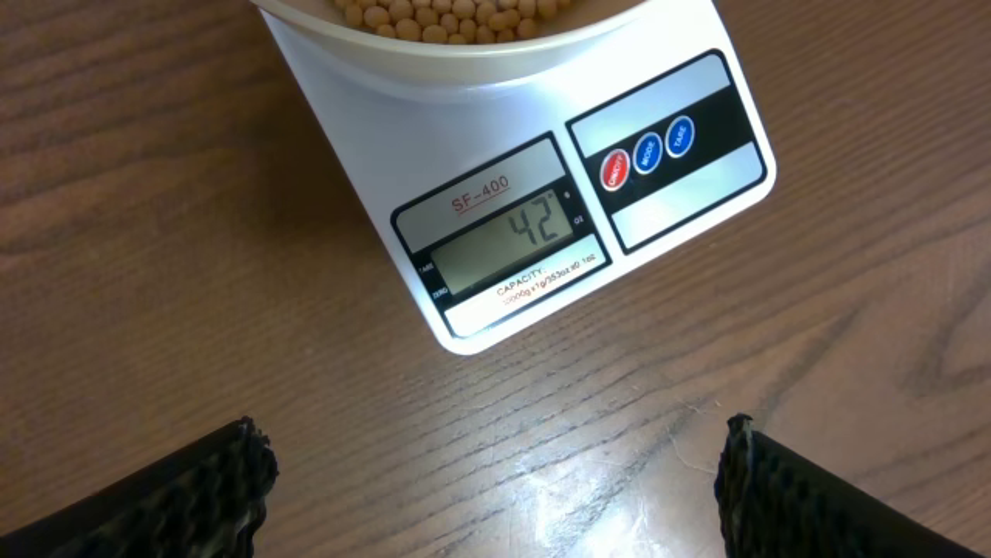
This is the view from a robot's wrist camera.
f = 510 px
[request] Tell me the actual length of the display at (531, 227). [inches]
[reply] 2.1 in
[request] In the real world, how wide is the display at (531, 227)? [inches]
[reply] 0.7 in
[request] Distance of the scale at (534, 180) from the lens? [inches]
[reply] 7.4 in
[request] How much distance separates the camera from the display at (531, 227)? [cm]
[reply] 19.1 cm
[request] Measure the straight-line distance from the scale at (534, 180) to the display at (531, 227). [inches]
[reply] 0.7 in
